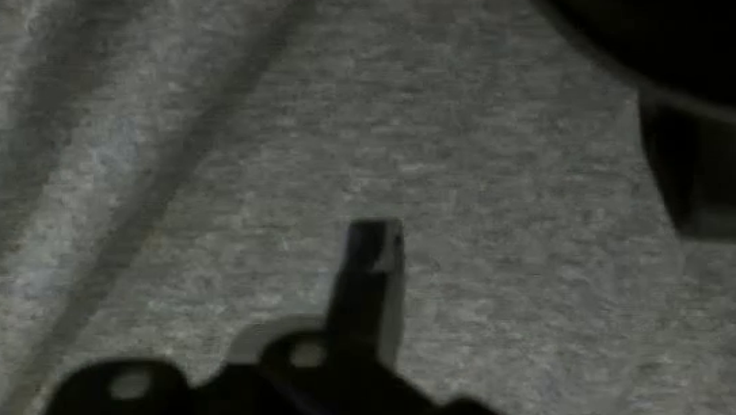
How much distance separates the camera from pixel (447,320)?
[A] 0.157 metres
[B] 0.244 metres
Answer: B
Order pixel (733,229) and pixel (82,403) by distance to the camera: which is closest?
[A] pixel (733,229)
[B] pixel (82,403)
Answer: B
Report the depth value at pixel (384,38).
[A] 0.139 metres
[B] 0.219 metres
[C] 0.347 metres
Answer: B
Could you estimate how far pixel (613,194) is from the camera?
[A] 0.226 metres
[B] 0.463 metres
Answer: A
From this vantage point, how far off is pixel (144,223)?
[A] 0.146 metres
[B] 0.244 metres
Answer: B
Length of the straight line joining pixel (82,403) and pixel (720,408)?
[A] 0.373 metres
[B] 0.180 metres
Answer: B
